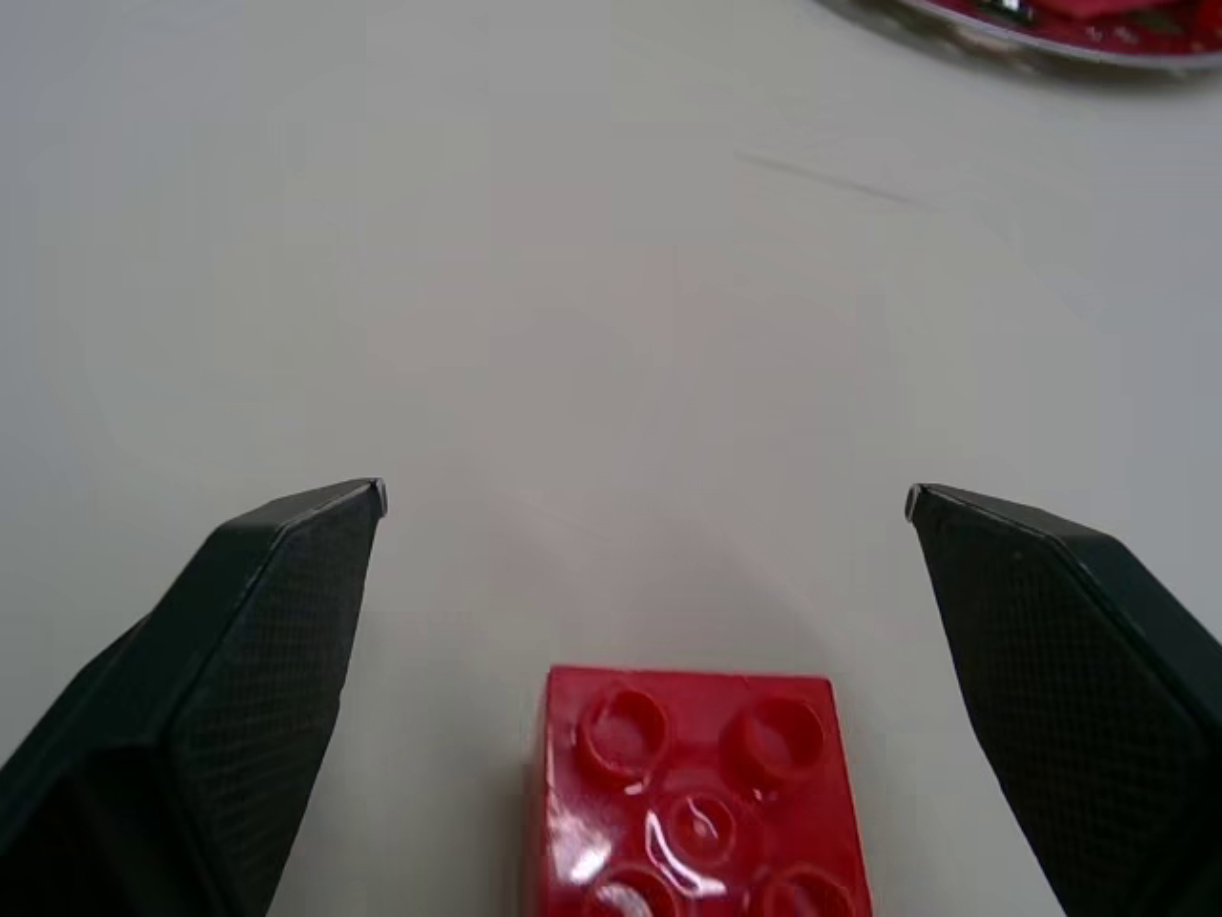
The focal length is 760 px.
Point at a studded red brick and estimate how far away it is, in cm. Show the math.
Position in the image: (695, 795)
Edge pixels: (543, 790), (850, 790)
Apparent size = 850 - 543 = 307 px
Actual size ≈ 3.7 cm
Depth = focal length * actual size / apparent size = 760 * 3.7 / 307 = 9.2 cm
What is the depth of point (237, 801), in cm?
6.1
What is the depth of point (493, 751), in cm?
9.9
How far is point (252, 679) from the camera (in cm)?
6.4
